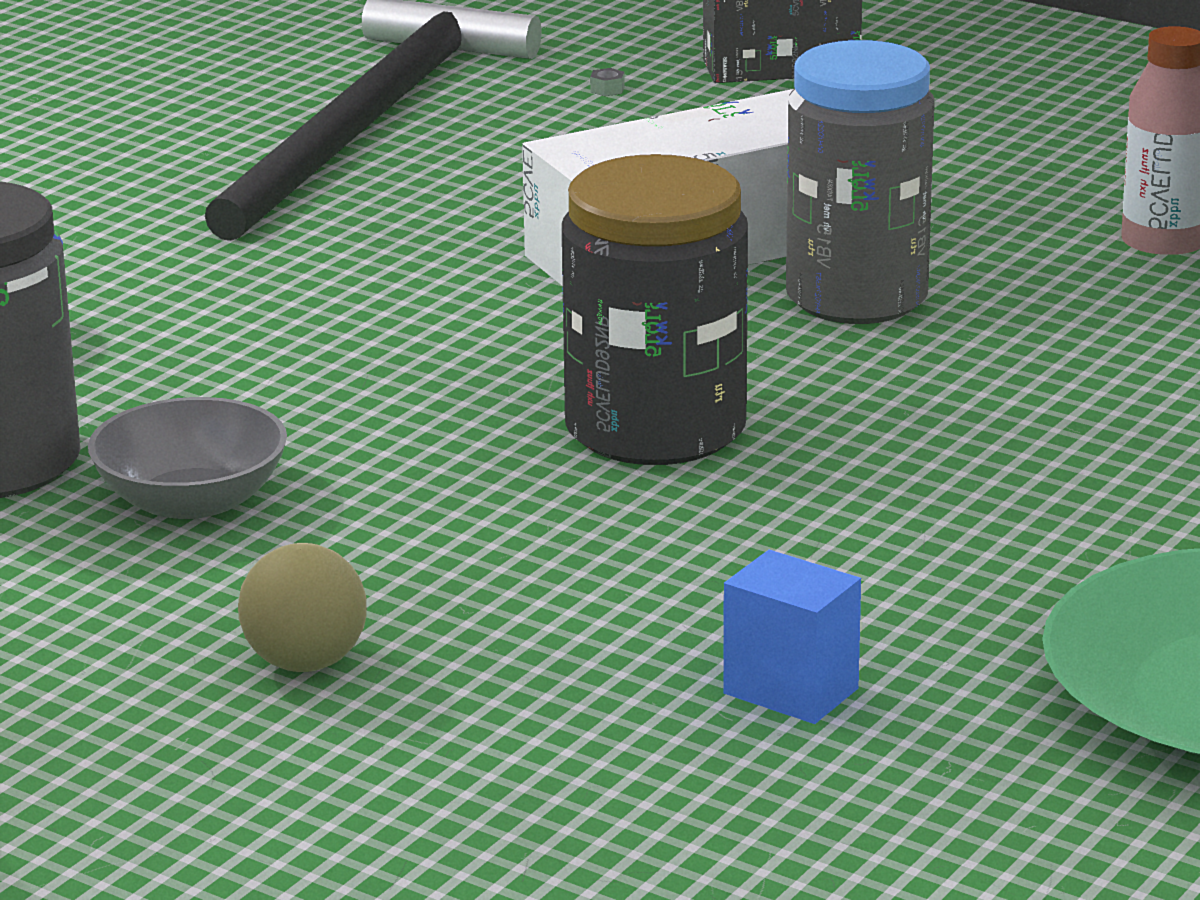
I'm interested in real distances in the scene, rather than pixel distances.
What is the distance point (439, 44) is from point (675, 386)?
553 millimetres

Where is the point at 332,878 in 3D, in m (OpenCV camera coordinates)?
(-0.105, 0.167, 1.391)

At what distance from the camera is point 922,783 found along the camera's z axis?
1448 mm

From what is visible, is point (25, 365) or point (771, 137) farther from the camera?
point (771, 137)

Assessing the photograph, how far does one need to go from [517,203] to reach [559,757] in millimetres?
590

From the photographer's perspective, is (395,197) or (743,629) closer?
(743,629)

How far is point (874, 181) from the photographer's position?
1.804m

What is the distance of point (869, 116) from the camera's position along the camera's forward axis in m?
1.792

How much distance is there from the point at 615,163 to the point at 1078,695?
1.279 ft

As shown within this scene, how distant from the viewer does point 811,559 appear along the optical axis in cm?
161.9

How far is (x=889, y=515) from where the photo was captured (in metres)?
1.657

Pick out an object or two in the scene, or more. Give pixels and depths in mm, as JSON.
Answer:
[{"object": "nut", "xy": [607, 82], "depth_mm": 2139}, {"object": "bottle", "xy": [1164, 147], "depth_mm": 1895}]

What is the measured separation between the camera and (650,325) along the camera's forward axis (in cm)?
166.6

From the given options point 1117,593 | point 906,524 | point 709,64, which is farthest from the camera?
point 709,64

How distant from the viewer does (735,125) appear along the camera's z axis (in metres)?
1.917

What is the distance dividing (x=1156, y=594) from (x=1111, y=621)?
0.031 metres

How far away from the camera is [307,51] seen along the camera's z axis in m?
2.218

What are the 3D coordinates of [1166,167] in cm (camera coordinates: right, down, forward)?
(30.2, -15.1, 189.9)
